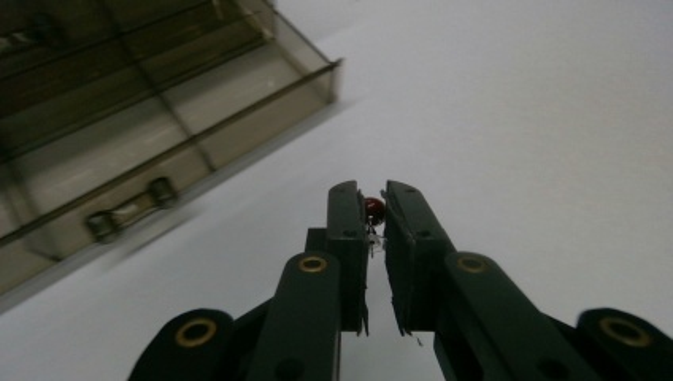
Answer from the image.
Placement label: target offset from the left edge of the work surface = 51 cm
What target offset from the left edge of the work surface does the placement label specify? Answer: The placement label specifies a target offset of 51 cm.
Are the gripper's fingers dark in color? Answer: Yes, the gripper's fingers are dark in color.
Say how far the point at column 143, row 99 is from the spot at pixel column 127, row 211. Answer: 3.0 inches.
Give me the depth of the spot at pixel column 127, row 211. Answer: 5.4 inches.
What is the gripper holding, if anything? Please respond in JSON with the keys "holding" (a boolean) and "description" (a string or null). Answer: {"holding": true, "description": "a small, dark red, rounded object between the fingertips"}
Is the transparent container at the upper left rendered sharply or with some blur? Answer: The transparent container is rendered with some blur.
